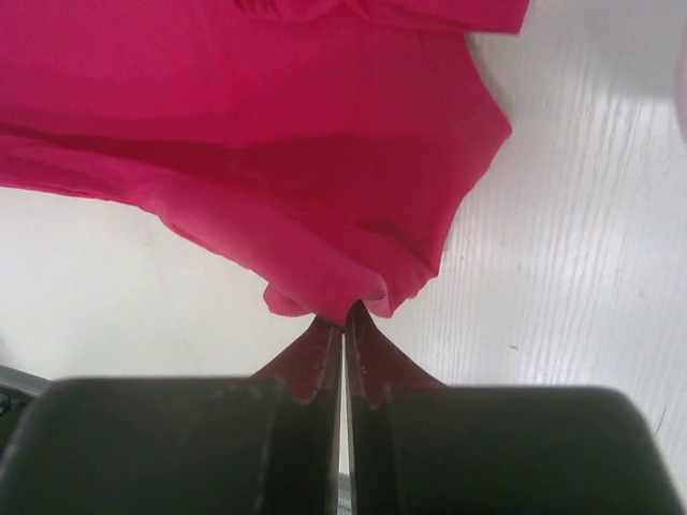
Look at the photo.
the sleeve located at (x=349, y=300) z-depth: 14 centimeters
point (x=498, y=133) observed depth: 20 centimeters
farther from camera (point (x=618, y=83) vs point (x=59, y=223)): point (x=59, y=223)
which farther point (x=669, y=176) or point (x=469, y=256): point (x=469, y=256)
